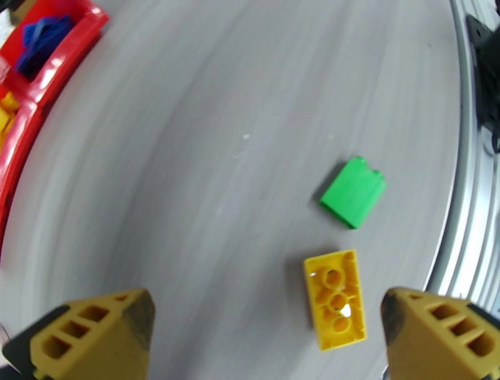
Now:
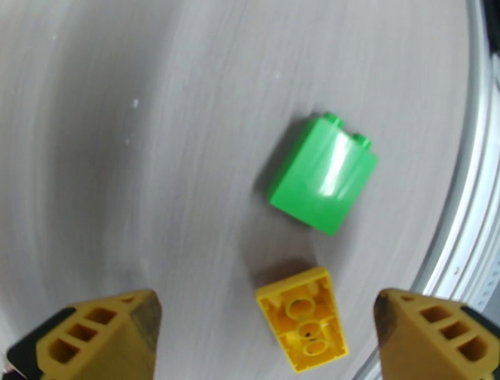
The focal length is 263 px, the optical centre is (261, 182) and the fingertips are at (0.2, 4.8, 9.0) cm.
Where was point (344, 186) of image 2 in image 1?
[367, 198]
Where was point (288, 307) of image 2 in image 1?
[325, 276]
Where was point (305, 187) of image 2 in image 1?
[343, 195]
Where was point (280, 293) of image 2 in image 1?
[322, 259]
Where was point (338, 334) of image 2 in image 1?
[359, 312]
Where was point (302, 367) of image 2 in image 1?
[328, 345]
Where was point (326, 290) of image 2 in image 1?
[353, 266]
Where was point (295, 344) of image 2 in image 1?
[325, 318]
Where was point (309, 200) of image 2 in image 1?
[345, 203]
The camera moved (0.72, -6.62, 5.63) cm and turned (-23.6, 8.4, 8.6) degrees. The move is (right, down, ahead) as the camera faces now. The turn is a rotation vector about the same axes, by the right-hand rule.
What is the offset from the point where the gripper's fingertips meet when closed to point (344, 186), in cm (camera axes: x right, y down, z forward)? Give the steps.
Match in image 1: (367, 198)
Lens distortion: small
Without the rotation = (367, 198) rotated by (23.6, -8.4, -8.6) degrees = (323, 74)
Parallax in y = 74 − 186 = -112 px
Pixels from centre = 74 − 182 = -108 px
Depth = (focal length × move down − pixels from centre × move ahead) ÷ parallax = (263 × (-6.62) − (-108) × 5.63) ÷ (-112) = (-1741.06 − (-608.04)) ÷ (-112) = -1133.02 ÷ (-112) = 10.1 cm
Right of the camera = (x − centre x) × depth ÷ focal length = (344 − 261) × 10.1 ÷ 263 = 3.2 cm
Down from the camera = (y − centre y) × depth ÷ focal length = (186 − 182) × 10.1 ÷ 263 = 0.2 cm
From the fingertips = (right, down, depth) − fingertips = (3.2, 0.2, 10.1) − (0.2, 4.8, 9.0) = (3.0, -4.6, 1.1) cm
Between the fingers? no
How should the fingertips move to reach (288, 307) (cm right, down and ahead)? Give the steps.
Match in image 1: (325, 276)
Lens distortion: small
Without the rotation = (325, 276) rotated by (23.6, -8.4, -8.6) degrees = (287, 156)
Parallax in y = 156 − 307 = -151 px
Pixels from centre = 156 − 182 = -26 px
Depth = (focal length × move down − pixels from centre × move ahead) ÷ parallax = (263 × (-6.62) − (-26) × 5.63) ÷ (-151) = (-1741.06 − (-146.38)) ÷ (-151) = -1594.68 ÷ (-151) = 10.6 cm
Right of the camera ≈ 1.2 cm
Down from the camera ≈ 5.6 cm
From the fingertips = (right, down, depth) − fingertips = (1.2, 5.6, 10.6) − (0.2, 4.8, 9.0) = (1.0, 0.8, 1.6) cm
Between the fingers? maybe
